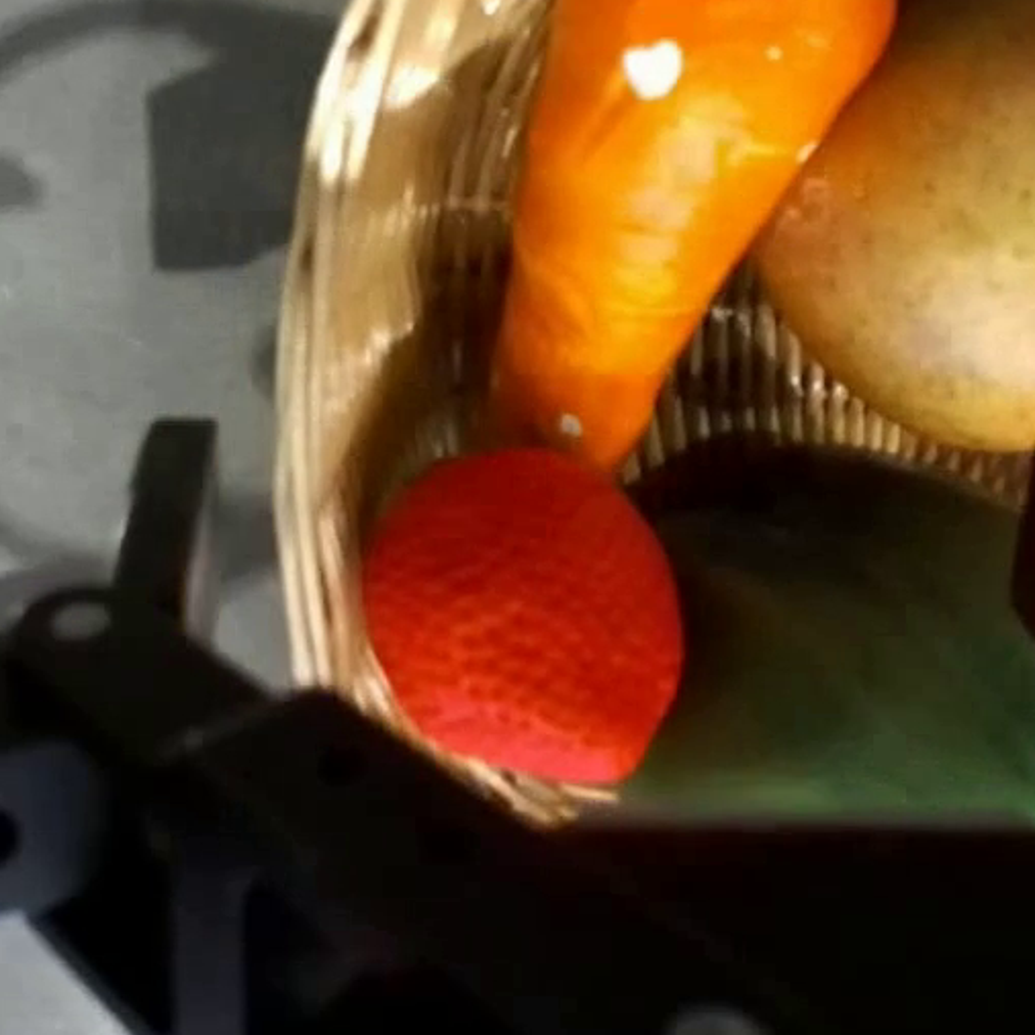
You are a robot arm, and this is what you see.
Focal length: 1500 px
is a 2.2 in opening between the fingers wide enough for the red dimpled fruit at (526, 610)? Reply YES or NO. YES
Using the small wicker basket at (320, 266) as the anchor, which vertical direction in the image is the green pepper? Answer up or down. down
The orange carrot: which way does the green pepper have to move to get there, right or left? left
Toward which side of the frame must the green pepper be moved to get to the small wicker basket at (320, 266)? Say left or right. left
